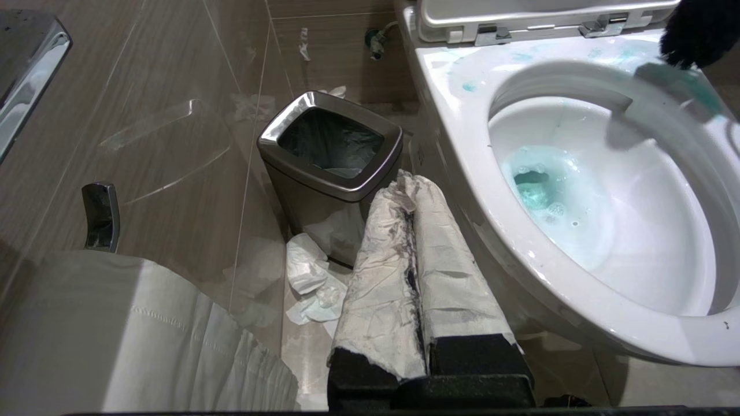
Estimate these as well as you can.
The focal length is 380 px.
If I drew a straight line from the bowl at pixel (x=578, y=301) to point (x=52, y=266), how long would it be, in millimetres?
407 millimetres
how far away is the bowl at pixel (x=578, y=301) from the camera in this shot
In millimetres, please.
369 millimetres
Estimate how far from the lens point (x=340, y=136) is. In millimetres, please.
749 millimetres
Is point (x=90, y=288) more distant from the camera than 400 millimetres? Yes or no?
no
